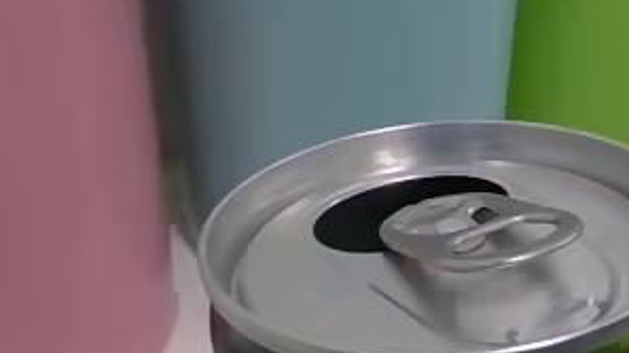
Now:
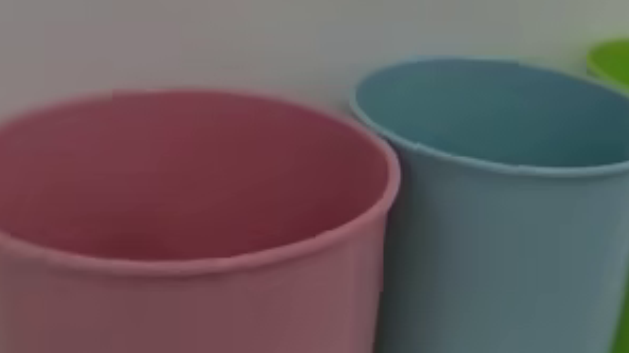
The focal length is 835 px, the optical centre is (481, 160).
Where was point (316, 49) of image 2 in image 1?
out of view
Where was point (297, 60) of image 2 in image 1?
out of view
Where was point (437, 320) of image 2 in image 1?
out of view
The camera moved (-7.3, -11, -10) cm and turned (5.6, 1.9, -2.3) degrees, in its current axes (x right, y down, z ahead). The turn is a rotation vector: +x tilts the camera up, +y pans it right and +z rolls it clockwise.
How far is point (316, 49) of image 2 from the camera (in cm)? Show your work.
Same point in image 1: out of view, so can't triangulate
Estimated depth ≈ 45.1 cm
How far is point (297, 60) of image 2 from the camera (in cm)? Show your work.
Same point in image 1: out of view, so can't triangulate
Estimated depth ≈ 44.7 cm
